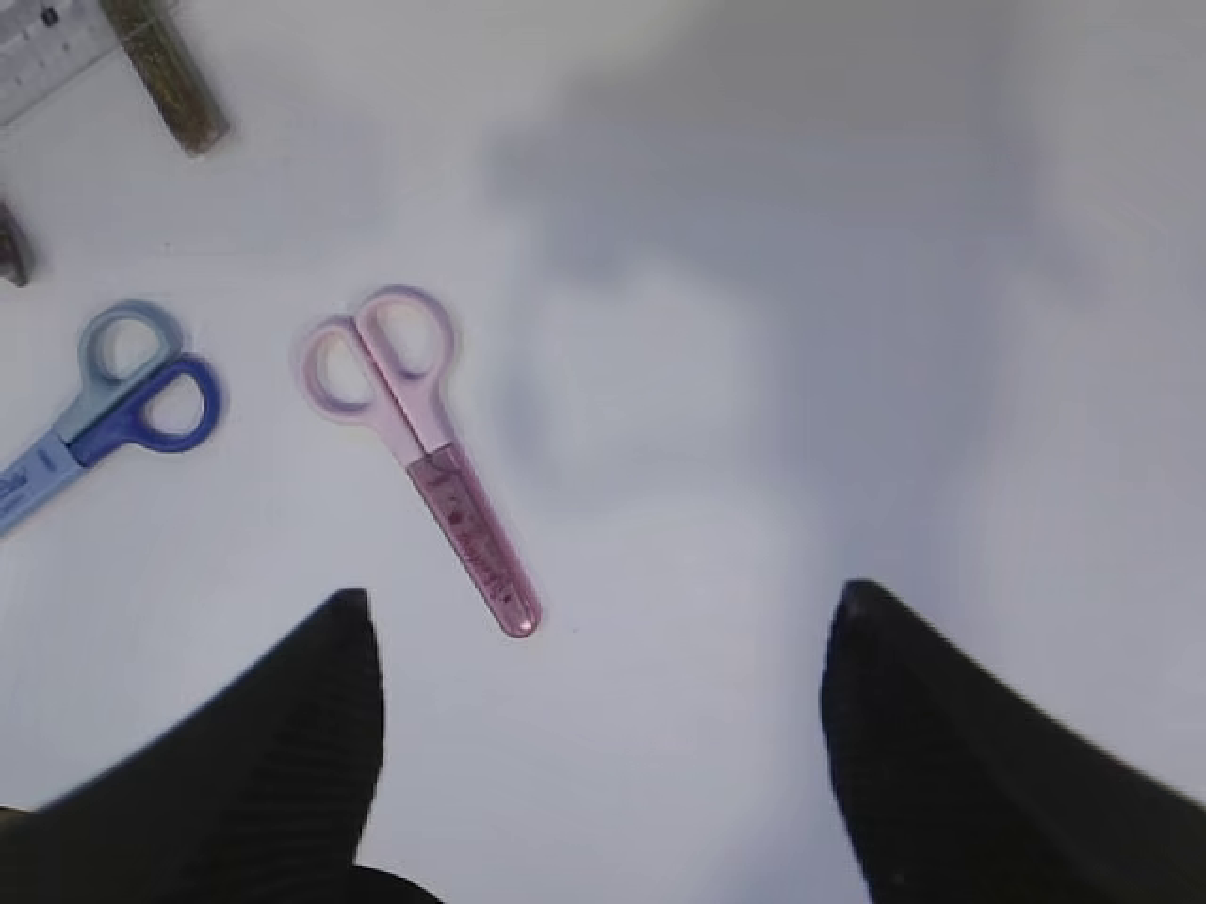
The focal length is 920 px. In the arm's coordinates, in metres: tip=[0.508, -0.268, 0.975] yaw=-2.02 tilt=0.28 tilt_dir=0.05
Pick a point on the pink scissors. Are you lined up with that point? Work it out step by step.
Pink scissors: pixel (424, 454)
Spot straight below the gripper: (665, 397)
Gap right in the image: about -0.079 m
Gap up in the image: about -0.021 m
Image right, in the arm's axes = (cos(yaw), sin(yaw)) = (cos(-2.02), sin(-2.02)) = (-0.434, -0.901)
Image up, in the arm's axes = (-sin(yaw), cos(yaw)) = (0.901, -0.434)
Move = gap right * image right + gap up * image up = -0.079 * (-0.434, -0.901) + (-0.021) * (0.901, -0.434) = (0.015, 0.080) m
New position = tip + move = (0.508, -0.268) + (0.015, 0.080) = (0.523, -0.188) m
Distance to move = sqrt(0.015^2 + 0.080^2) = 0.081 m
Lined up (within 0.02 m)? 0.081 >= 0.02, so no
